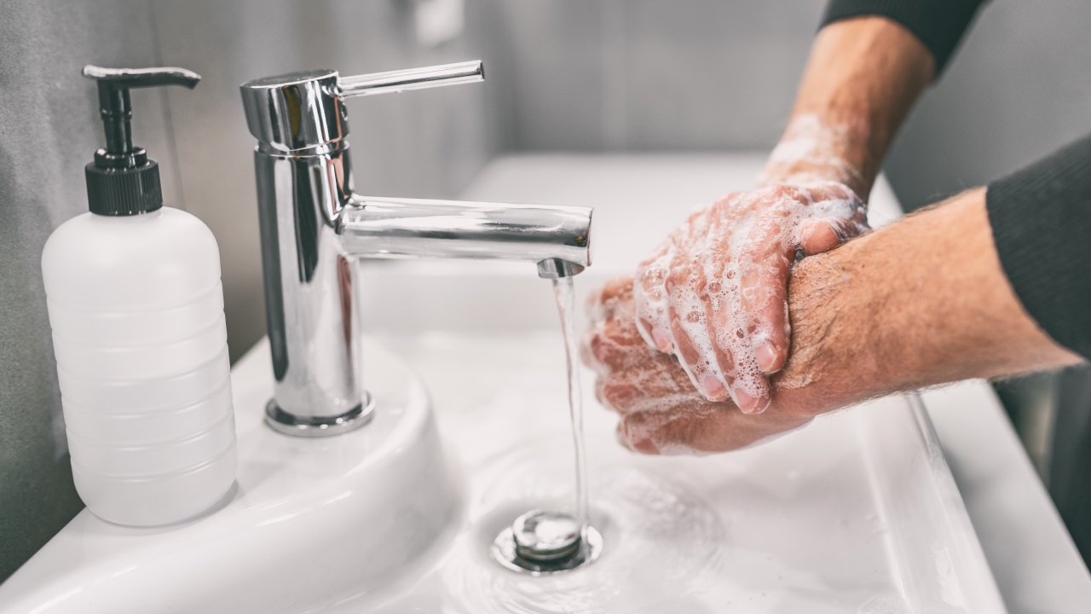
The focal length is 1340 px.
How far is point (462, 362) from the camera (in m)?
0.827
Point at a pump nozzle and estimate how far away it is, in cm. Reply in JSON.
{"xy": [119, 155], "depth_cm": 51.1}
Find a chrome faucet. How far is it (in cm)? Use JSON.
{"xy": [355, 232], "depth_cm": 58.9}
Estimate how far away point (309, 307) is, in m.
0.604
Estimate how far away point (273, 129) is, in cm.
56.8
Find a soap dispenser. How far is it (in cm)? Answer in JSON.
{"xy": [140, 331], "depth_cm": 51.0}
